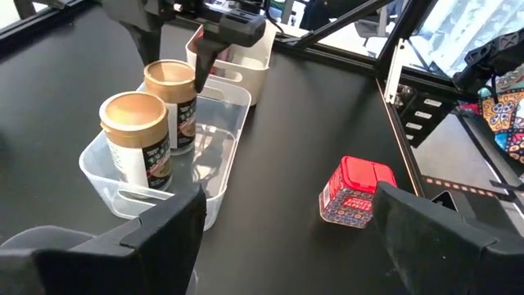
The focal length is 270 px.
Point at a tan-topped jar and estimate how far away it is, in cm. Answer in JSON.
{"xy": [168, 74], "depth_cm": 30.3}
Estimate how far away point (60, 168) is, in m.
0.325
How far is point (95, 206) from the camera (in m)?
0.301
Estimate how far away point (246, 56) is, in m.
0.595
